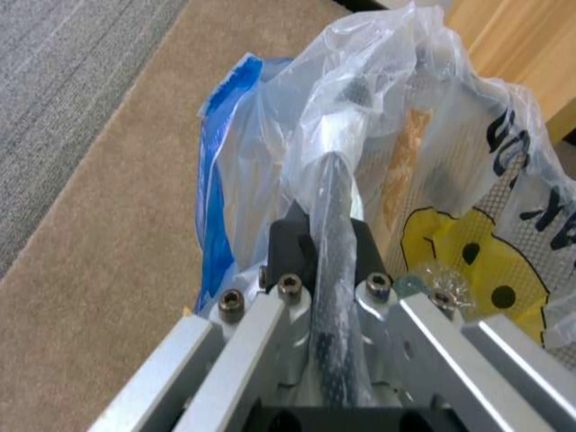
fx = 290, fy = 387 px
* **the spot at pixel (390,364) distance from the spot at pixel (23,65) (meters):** 0.721
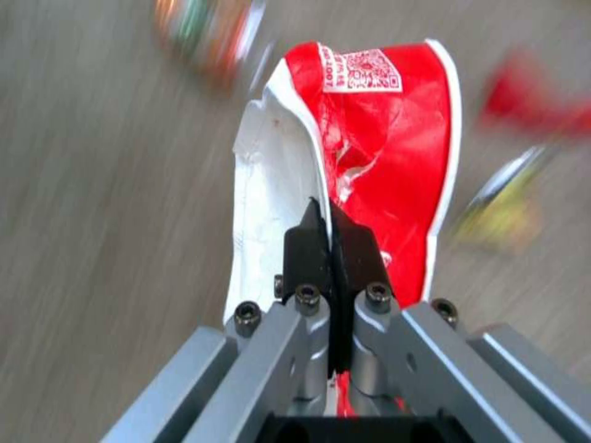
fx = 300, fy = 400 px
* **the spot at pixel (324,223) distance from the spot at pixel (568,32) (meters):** 0.485
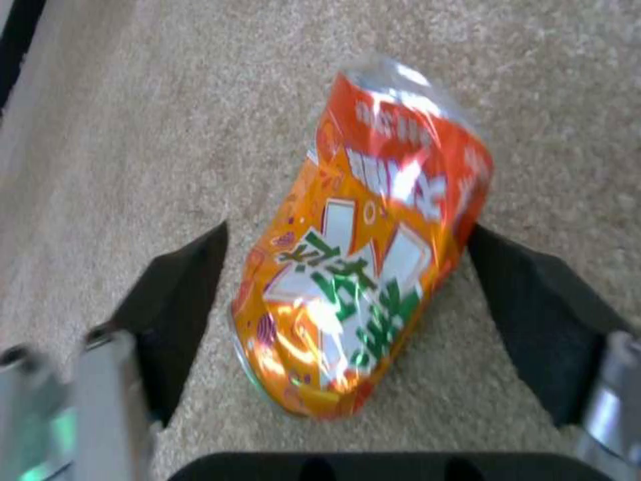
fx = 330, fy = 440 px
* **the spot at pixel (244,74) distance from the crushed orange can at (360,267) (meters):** 0.183
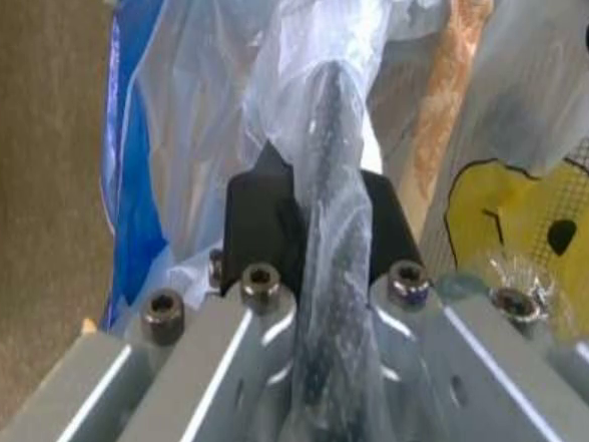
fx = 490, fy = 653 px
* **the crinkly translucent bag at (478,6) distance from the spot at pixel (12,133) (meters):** 0.498
